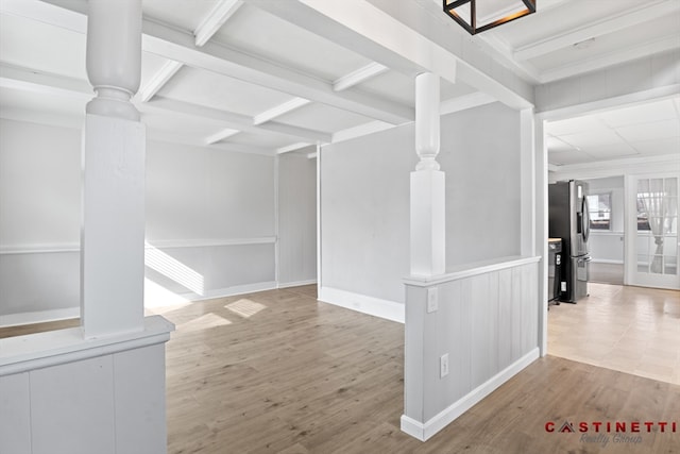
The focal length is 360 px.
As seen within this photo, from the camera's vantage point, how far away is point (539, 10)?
2.26 metres

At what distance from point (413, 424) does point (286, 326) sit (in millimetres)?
2389

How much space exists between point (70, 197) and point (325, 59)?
13.0 ft

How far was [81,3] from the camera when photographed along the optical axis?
74.4 inches

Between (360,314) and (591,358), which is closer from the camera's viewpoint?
(591,358)

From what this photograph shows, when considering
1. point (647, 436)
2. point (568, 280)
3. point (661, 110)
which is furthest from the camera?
point (568, 280)

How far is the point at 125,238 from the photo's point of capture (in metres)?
1.09

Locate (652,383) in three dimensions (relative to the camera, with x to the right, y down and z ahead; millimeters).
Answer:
(2423, 1210, 2771)

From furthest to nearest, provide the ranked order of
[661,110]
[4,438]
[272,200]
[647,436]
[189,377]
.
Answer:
[272,200] > [661,110] > [189,377] > [647,436] > [4,438]

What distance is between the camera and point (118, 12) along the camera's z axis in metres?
1.10

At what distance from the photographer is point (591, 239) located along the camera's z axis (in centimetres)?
1031

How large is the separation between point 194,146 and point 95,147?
16.4 feet

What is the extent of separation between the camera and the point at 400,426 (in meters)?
2.18

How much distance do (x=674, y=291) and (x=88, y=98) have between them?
29.7 feet

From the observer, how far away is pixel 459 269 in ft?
7.87

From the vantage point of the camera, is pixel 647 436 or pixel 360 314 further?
pixel 360 314

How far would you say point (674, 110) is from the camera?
163 inches

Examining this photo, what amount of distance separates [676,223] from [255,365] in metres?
7.60

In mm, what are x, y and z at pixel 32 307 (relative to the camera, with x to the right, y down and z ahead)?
(-3777, 992, 4395)

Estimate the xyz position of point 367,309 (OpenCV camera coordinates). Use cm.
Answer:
(37, 113, 489)

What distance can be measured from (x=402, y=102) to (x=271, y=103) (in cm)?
145

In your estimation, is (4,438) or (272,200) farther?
(272,200)

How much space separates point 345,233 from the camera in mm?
5262
